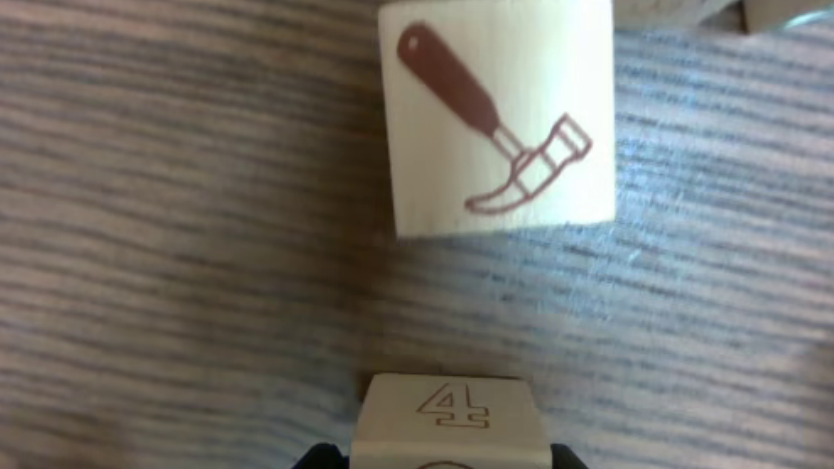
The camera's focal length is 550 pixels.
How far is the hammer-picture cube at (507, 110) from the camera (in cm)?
7.0
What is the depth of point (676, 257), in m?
0.10
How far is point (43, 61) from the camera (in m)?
0.10
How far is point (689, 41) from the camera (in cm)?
9.6
